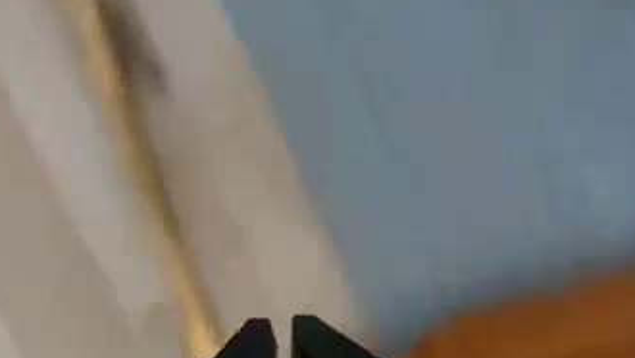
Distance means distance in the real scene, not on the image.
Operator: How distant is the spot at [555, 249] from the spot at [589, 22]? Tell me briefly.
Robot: 2.3 inches or so.
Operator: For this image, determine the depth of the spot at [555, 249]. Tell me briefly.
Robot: Estimated at 7.1 inches.
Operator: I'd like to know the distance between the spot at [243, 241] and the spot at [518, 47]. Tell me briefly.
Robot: About 3.5 inches, straight-line.
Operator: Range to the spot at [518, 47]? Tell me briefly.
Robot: Roughly 6.8 inches.
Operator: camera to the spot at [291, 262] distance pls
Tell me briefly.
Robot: 7.2 inches from the camera.
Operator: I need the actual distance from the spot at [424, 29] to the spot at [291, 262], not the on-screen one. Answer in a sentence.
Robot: It's about 2.9 inches.
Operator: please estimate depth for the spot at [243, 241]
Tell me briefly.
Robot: Looks like 7.1 inches.
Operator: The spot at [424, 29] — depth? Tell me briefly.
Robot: Approximately 6.8 inches.
